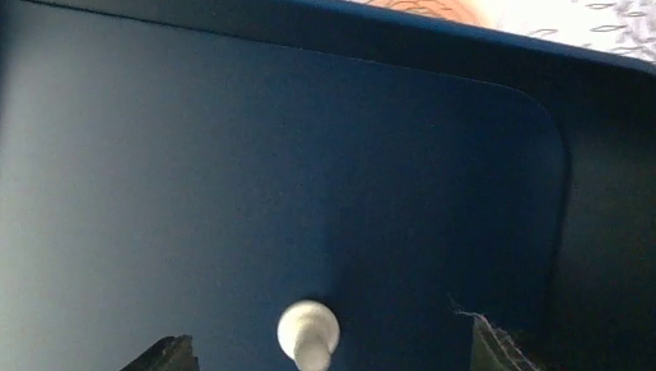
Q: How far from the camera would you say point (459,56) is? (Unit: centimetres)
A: 11.3 centimetres
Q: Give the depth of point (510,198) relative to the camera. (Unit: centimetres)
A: 15.0 centimetres
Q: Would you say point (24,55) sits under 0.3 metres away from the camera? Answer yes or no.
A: yes
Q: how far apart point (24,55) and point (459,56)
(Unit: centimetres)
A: 10.7 centimetres
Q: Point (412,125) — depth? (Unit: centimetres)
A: 14.6 centimetres
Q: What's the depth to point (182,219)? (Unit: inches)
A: 5.6 inches
